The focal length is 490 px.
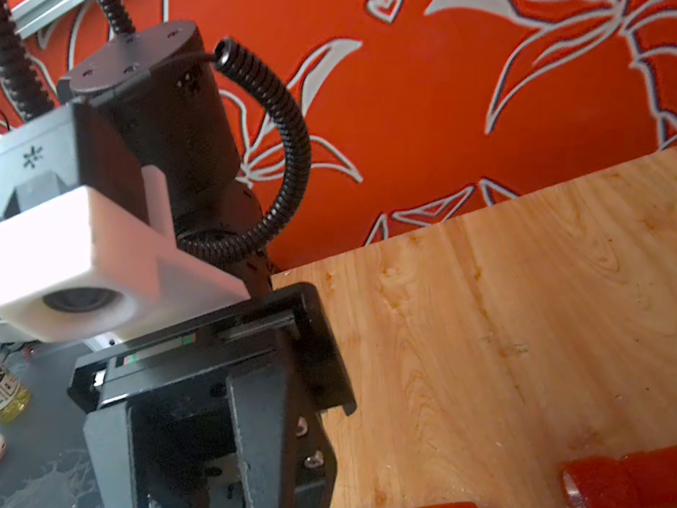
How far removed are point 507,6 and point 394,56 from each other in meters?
0.124

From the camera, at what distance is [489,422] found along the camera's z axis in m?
0.467

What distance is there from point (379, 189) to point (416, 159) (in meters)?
0.059

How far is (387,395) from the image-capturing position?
51.6cm

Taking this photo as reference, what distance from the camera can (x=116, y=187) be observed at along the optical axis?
0.367 ft

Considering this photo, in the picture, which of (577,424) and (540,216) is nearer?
(577,424)

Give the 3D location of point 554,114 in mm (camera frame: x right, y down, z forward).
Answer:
(252, -156, 693)

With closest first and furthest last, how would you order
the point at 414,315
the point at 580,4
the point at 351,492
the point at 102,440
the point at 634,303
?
1. the point at 102,440
2. the point at 351,492
3. the point at 634,303
4. the point at 414,315
5. the point at 580,4

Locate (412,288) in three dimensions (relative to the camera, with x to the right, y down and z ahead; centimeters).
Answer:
(8.2, 4.2, 62.5)

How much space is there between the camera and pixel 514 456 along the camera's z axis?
0.439 metres

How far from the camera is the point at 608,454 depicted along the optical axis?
42.3 centimetres

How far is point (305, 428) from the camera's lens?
159 mm

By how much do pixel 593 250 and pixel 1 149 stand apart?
59.1cm

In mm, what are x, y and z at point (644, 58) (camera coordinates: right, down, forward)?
(335, -202, 670)

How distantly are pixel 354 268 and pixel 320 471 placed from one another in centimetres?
51.9

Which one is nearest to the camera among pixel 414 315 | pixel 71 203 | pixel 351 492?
pixel 71 203

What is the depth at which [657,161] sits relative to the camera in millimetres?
664

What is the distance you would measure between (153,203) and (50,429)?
2.155 feet

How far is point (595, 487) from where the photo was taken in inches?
14.46

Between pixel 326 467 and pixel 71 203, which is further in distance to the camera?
pixel 326 467

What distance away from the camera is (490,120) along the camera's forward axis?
2.257 feet

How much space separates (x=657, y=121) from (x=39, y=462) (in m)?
0.895

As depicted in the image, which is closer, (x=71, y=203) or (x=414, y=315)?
(x=71, y=203)
